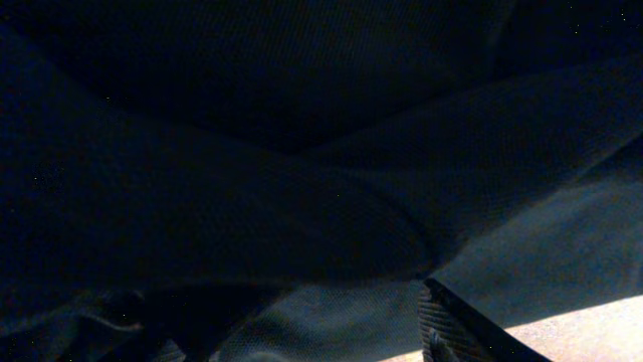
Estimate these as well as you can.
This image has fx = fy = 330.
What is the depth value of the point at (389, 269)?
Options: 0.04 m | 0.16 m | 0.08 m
0.08 m
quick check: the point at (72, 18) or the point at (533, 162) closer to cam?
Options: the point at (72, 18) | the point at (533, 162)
the point at (72, 18)
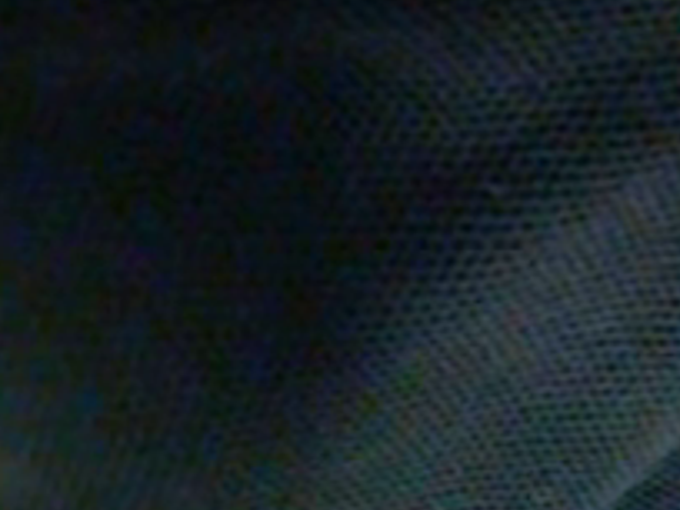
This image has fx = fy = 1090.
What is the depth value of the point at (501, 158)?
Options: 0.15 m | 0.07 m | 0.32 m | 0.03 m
0.07 m
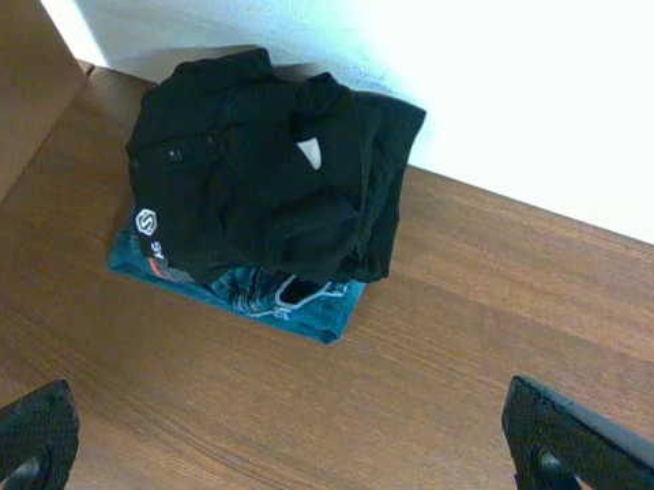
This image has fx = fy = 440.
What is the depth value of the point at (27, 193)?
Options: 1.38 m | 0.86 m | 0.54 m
0.54 m
